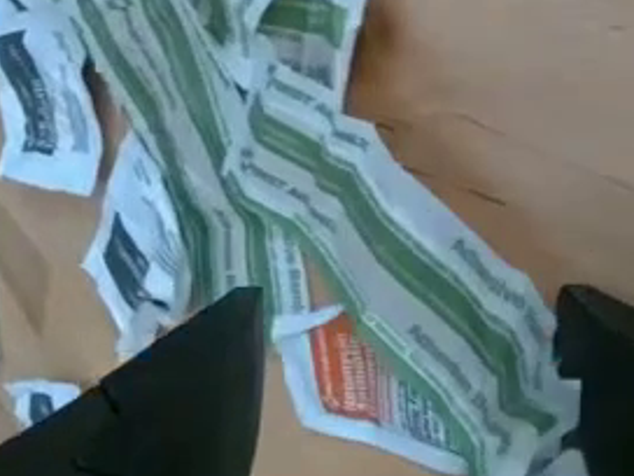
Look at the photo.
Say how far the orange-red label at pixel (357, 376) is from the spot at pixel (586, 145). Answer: 6.1 cm.
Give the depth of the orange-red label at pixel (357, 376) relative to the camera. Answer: 14.0 cm.
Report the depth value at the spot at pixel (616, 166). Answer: 9.8 cm.
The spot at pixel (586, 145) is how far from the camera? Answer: 10.1 cm.
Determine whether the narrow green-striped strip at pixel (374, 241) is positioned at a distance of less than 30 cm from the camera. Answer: Yes.
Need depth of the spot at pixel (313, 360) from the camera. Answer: 14.8 cm.
